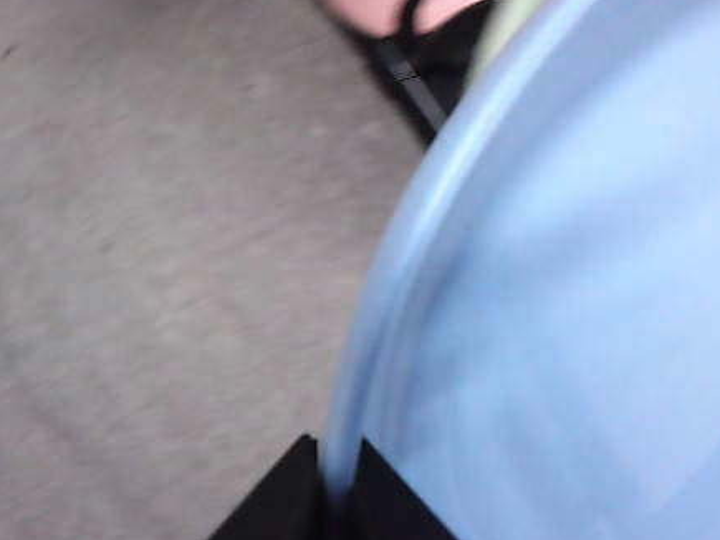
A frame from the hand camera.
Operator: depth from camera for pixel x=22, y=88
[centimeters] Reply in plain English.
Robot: The photo places pixel x=22, y=88 at a depth of 36.0 cm.
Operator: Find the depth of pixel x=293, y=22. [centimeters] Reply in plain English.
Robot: The camera sees pixel x=293, y=22 at a depth of 41.6 cm.
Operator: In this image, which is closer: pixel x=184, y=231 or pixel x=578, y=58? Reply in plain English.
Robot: Out of pixel x=184, y=231 and pixel x=578, y=58, closest to the camera is pixel x=578, y=58.
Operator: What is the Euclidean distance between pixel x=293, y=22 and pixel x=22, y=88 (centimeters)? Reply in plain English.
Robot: distance from pixel x=293, y=22 to pixel x=22, y=88 is roughly 14.8 cm
